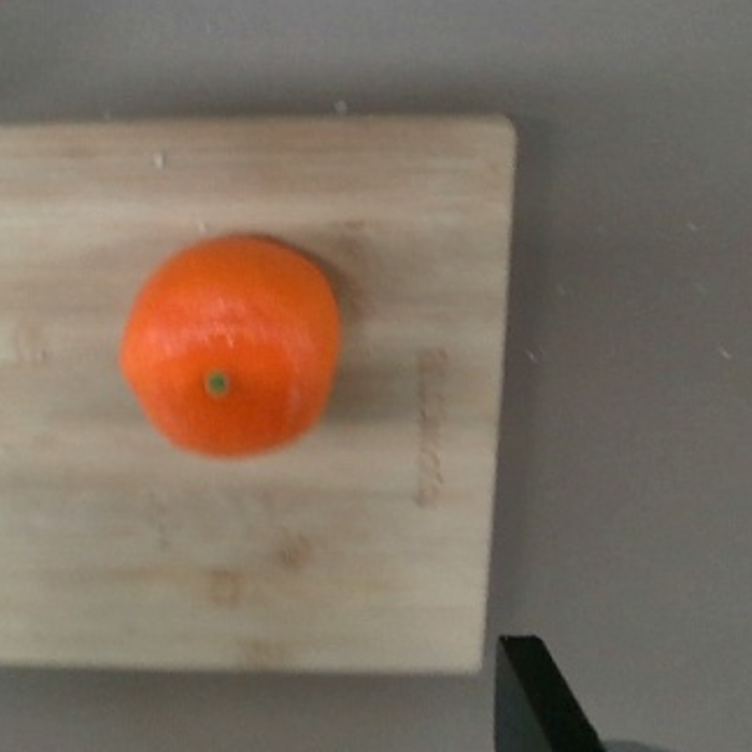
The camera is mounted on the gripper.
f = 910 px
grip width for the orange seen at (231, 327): 3in
